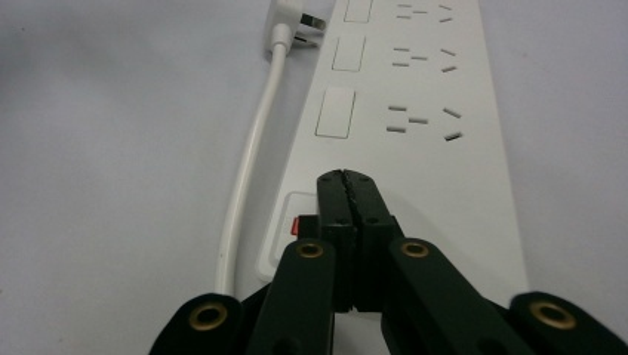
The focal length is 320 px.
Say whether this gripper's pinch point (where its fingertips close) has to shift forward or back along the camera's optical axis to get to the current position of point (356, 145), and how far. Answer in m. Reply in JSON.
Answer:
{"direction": "forward", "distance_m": 0.018}

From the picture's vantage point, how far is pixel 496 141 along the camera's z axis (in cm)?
12.8

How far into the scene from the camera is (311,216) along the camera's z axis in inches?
3.59

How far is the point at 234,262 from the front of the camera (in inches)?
4.94

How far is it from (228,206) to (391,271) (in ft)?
0.31

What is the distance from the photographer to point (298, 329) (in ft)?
0.16

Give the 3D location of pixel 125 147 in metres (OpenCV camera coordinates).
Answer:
(-0.100, -0.016, 0.170)

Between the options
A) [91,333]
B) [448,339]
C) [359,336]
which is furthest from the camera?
[91,333]

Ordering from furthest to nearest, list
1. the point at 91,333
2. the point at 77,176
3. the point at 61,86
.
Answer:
the point at 61,86
the point at 77,176
the point at 91,333

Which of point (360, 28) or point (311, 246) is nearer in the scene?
point (311, 246)

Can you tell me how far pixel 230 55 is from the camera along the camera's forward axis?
0.21m

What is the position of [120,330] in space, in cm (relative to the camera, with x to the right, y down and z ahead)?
(-7.1, 5.7, 11.8)

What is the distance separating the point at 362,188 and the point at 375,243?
19 mm

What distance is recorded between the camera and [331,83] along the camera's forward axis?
15.3 centimetres

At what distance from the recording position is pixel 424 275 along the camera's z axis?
0.06 metres

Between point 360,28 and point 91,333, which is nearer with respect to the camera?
point 91,333

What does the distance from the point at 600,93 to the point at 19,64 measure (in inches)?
14.17

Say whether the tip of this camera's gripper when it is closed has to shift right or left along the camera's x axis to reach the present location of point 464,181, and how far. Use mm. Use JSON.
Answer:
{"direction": "right", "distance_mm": 47}

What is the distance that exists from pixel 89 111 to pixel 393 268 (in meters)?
0.20

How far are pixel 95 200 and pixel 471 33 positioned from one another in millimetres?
208

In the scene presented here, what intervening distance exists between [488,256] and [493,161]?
40 mm

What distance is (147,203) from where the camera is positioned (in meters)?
0.15

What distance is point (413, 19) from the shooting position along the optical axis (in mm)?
180

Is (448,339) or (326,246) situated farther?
(326,246)

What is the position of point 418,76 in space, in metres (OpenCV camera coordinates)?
(0.050, -0.048, 0.153)

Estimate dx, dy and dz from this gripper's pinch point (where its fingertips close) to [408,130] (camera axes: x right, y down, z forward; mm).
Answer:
(30, -26, 21)

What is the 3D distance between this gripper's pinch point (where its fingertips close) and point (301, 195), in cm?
1.4
